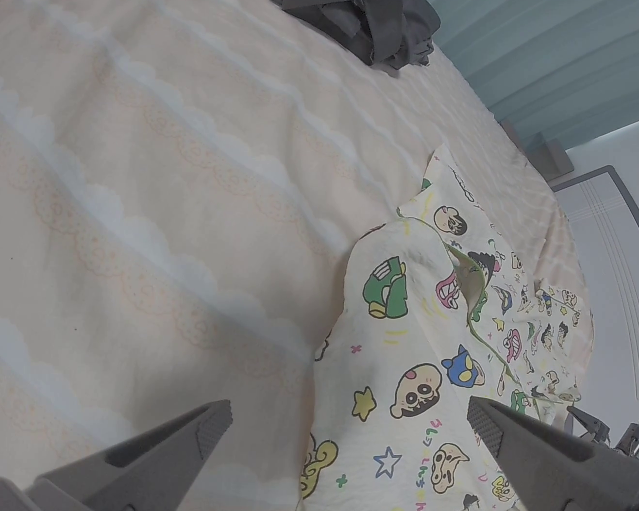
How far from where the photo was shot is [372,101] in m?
0.263

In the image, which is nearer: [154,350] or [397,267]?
[154,350]

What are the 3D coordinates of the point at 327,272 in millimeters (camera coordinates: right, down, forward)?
(5, 11, 158)

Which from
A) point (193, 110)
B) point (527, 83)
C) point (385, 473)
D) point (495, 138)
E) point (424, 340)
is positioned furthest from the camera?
point (527, 83)

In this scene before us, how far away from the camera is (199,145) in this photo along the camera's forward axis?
0.447 feet

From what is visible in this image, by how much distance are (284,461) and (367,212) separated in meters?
0.175

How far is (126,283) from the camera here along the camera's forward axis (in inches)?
3.79

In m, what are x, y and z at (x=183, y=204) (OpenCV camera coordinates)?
(-0.070, -0.027, 0.122)

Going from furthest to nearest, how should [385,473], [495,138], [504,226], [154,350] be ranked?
[495,138]
[504,226]
[385,473]
[154,350]

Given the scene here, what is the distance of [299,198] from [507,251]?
1.164ft

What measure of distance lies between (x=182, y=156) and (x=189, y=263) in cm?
6.2

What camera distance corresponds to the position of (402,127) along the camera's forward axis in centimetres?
28.2

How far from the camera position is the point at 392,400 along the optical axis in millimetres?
144

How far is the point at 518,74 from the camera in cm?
88.9

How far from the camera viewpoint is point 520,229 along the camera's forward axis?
489 millimetres

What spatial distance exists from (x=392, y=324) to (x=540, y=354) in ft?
1.431

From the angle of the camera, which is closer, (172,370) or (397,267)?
(172,370)

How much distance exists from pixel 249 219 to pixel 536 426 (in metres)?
0.153

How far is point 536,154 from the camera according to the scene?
110.8 centimetres

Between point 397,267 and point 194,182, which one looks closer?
point 194,182

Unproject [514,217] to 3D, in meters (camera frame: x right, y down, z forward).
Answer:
(0.452, -0.101, 0.486)

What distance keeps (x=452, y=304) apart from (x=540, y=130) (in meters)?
1.712

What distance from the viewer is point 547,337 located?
36.9 cm
